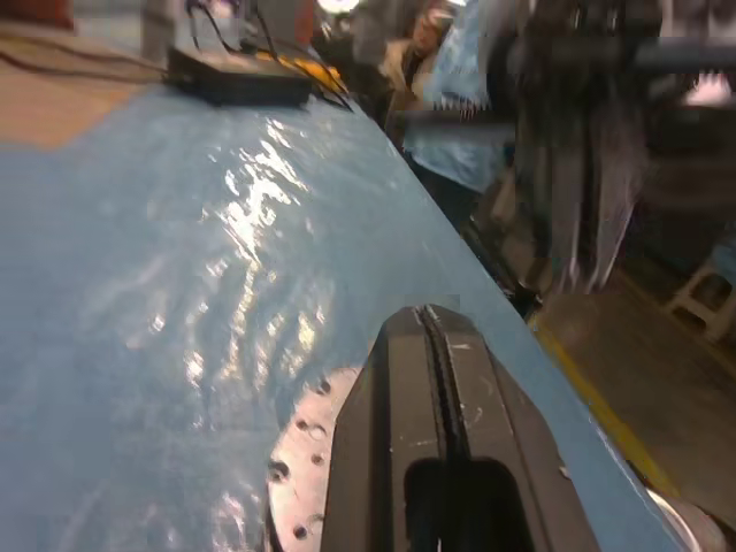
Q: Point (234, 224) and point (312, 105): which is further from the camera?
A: Point (312, 105).
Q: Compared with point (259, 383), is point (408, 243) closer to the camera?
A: No.
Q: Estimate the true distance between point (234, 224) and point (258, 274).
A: ~61 mm.
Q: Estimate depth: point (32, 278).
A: ~212 mm.
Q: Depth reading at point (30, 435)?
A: ~151 mm.
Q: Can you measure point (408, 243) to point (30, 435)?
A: ~281 mm.
